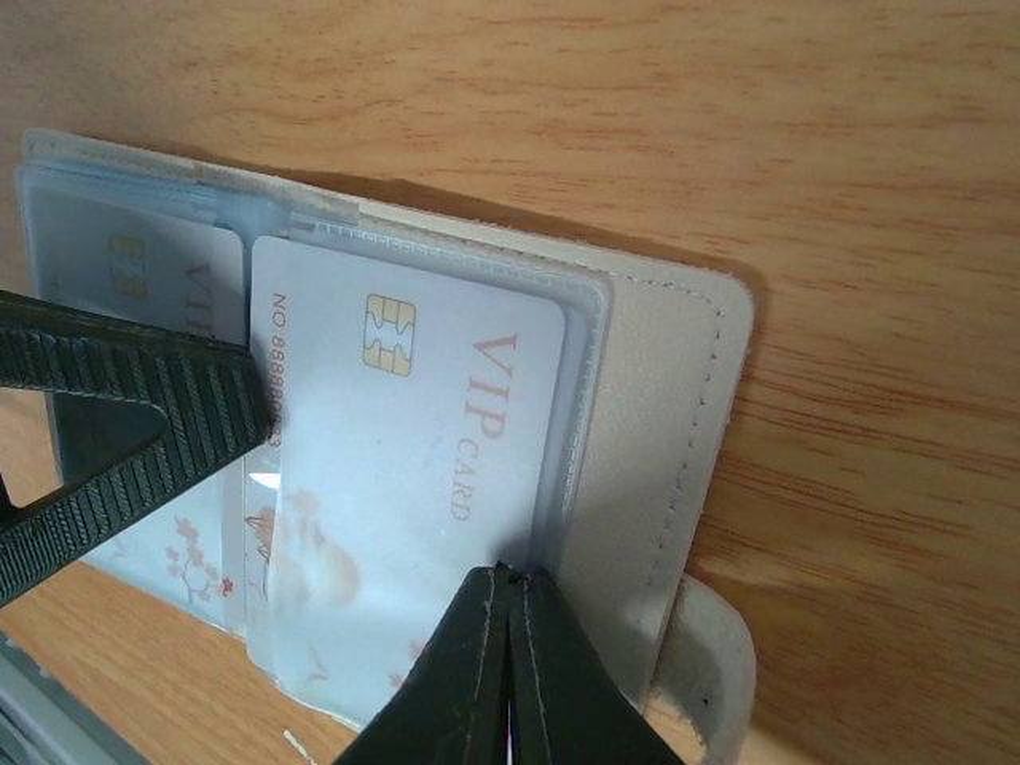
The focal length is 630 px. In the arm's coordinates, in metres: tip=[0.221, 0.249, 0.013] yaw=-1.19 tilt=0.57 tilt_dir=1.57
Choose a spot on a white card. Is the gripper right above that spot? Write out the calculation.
White card: pixel (416, 375)
Going straight down, the gripper lands at: (530, 579)
Error right in the image ≈ -0.014 m
Error up in the image ≈ 0.035 m
Image right, in the arm's axes = (cos(yaw), sin(yaw)) = (cos(-1.19), sin(-1.19)) = (0.372, -0.928)
Image up, in the arm's axes = (-sin(yaw), cos(yaw)) = (0.928, 0.372)
Move = error right × image right + error up × image up = -0.014 × (0.372, -0.928) + 0.035 × (0.928, 0.372) = (0.027, 0.026) m
Goal = tip + move = (0.221, 0.249) + (0.027, 0.026) = (0.248, 0.275) m
Distance to move = √(0.027² + 0.026²) = 0.037 m
Lined up (within 0.02 m)? 0.037 ≥ 0.02, so no
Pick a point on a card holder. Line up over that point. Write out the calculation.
Card holder: pixel (660, 370)
Going straight down, the gripper lands at: (530, 579)
Error right in the image ≈ 0.019 m
Error up in the image ≈ 0.038 m
Image right, in the arm's axes = (cos(yaw), sin(yaw)) = (cos(-1.19), sin(-1.19)) = (0.372, -0.928)
Image up, in the arm's axes = (-sin(yaw), cos(yaw)) = (0.928, 0.372)
Move = error right × image right + error up × image up = 0.019 × (0.372, -0.928) + 0.038 × (0.928, 0.372) = (0.042, -0.003) m
Goal = tip + move = (0.221, 0.249) + (0.042, -0.003) = (0.263, 0.246) m
Distance to move = √(0.042² + (-0.003)²) = 0.042 m
Lined up to begin with (within 0.02 m)? 0.042 ≥ 0.02, so no
